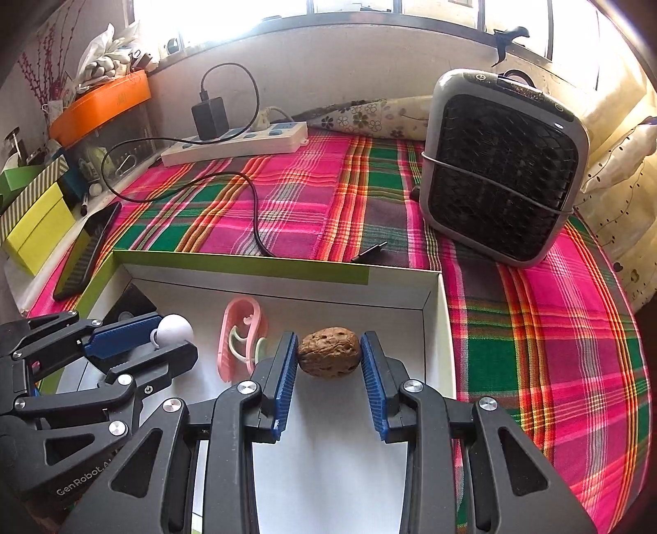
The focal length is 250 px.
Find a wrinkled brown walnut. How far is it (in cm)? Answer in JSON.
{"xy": [329, 356], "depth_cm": 10.5}
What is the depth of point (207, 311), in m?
0.152
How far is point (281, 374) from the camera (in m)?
0.085
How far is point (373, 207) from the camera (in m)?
0.217
